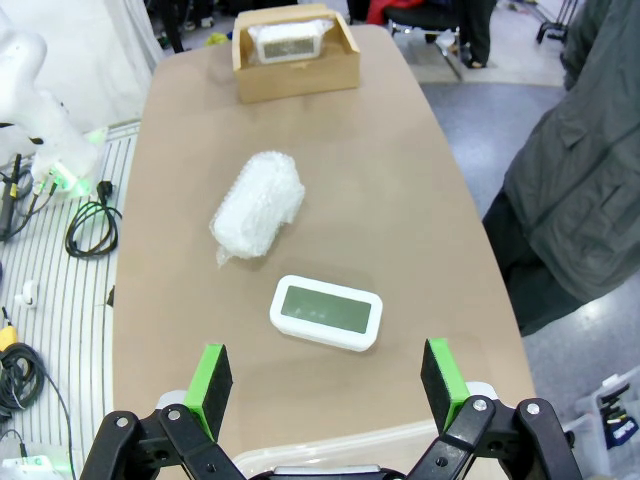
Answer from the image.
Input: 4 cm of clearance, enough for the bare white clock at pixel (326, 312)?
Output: No
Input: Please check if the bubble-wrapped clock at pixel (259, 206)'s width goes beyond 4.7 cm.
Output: Yes
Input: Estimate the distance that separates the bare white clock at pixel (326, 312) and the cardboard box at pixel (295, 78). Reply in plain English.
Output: They're about 46.2 cm apart.
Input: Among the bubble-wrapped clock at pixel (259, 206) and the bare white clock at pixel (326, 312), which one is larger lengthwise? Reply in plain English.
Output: The bubble-wrapped clock wins.
